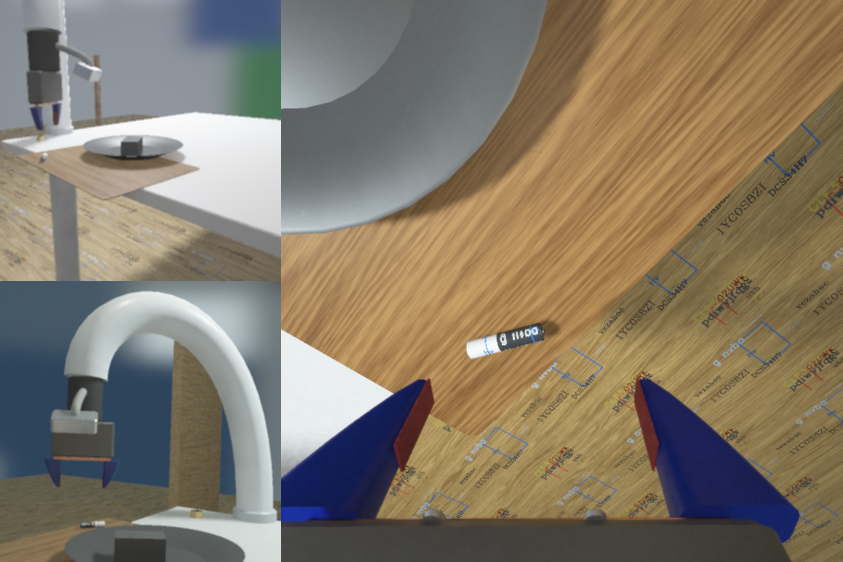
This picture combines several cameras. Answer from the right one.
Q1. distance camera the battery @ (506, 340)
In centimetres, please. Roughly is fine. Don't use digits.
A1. Twenty centimetres.

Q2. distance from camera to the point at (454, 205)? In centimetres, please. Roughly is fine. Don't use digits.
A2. Eighteen centimetres.

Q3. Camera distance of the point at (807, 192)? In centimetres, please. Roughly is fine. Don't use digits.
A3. Eighty-one centimetres.

